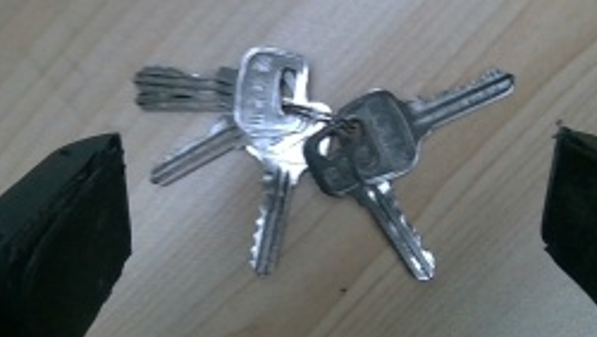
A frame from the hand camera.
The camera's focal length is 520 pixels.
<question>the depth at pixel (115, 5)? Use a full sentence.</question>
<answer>In this image, the depth of pixel (115, 5) is roughly 6.0 in.</answer>
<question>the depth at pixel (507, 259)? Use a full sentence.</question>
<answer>In this image, the depth of pixel (507, 259) is roughly 5.7 in.</answer>
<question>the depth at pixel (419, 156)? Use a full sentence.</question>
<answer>In this image, the depth of pixel (419, 156) is roughly 5.8 in.</answer>
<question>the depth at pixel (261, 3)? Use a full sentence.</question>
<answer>In this image, the depth of pixel (261, 3) is roughly 5.9 in.</answer>
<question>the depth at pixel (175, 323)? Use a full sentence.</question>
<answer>In this image, the depth of pixel (175, 323) is roughly 6.1 in.</answer>
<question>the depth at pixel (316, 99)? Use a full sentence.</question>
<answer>In this image, the depth of pixel (316, 99) is roughly 5.8 in.</answer>
